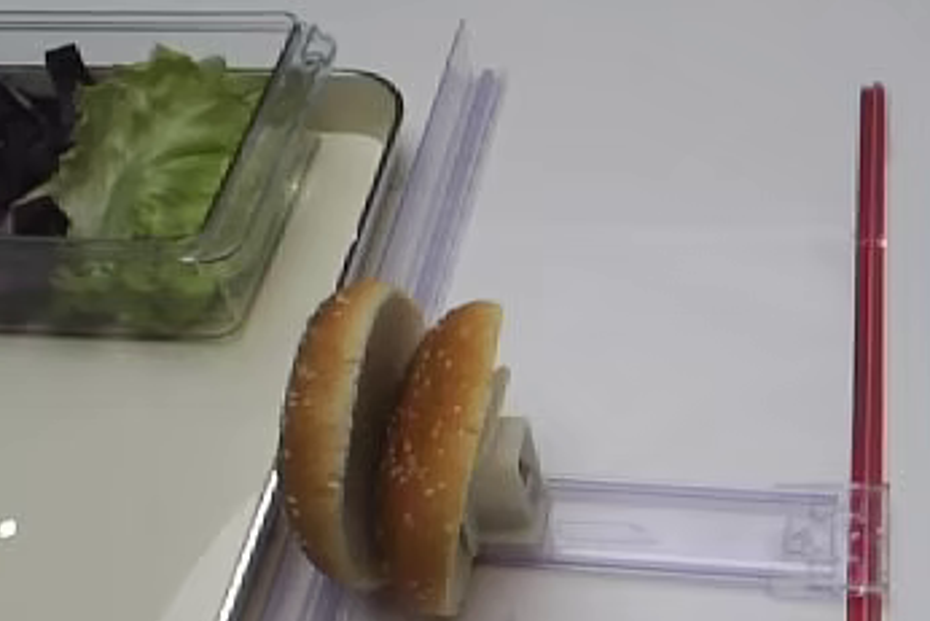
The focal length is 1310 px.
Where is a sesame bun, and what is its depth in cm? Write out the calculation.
Location: (364, 332)
Endpoints: (321, 571), (367, 281)
Size in pixels = √((367 − 321)² + (571 − 281)²) = 294 px
Real size ≈ 8.0 cm
Depth = focal length × real size ÷ size in pixels = 1310 × 8.0 ÷ 294 = 35.6 cm
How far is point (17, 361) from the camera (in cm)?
48.1
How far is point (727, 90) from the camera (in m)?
0.555
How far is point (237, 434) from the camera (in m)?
0.452
